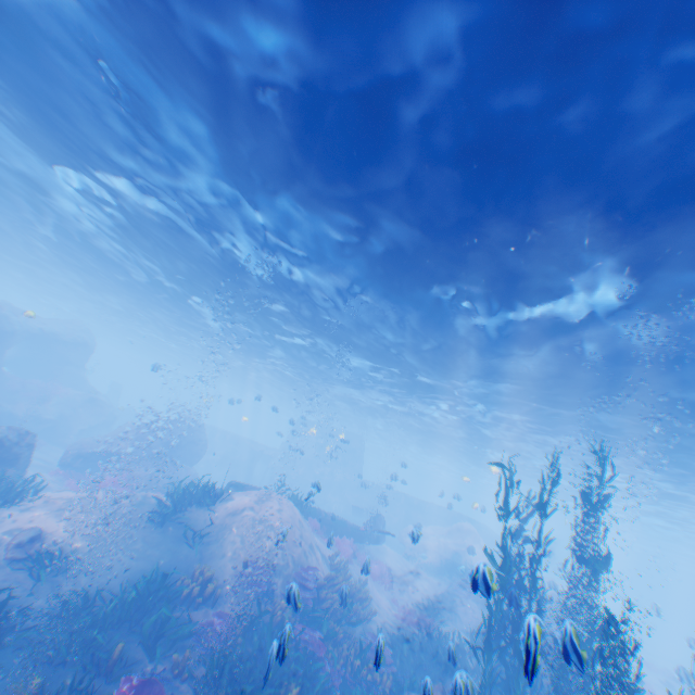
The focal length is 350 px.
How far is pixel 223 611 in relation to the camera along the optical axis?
32.8 ft

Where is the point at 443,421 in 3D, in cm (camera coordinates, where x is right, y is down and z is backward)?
(829, 642, -2997)

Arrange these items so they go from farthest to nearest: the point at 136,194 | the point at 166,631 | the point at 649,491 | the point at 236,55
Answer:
the point at 649,491, the point at 136,194, the point at 166,631, the point at 236,55

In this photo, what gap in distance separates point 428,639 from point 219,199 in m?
19.5

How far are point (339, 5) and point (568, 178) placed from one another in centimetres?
560

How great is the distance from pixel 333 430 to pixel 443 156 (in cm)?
3882

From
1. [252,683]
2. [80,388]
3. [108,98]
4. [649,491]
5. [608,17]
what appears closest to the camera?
[608,17]

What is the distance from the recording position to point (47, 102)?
10961mm

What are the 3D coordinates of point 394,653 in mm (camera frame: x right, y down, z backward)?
(1695, 10969, -12469)

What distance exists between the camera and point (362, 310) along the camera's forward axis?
16312mm

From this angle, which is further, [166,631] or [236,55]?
[166,631]

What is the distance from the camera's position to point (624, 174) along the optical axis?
6980 mm

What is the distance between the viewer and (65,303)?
136ft

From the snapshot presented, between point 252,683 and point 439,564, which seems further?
point 439,564

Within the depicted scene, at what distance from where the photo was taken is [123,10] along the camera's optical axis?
7504 millimetres

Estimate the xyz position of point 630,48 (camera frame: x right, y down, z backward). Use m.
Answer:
(4.34, -4.59, -5.33)

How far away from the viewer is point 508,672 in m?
10.1

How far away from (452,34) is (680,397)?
1554 centimetres

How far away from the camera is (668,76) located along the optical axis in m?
5.47

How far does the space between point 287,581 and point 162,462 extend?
1474cm

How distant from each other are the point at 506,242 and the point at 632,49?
15.1 ft

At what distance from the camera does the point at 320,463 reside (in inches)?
1577

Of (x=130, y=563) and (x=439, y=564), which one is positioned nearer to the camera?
(x=130, y=563)
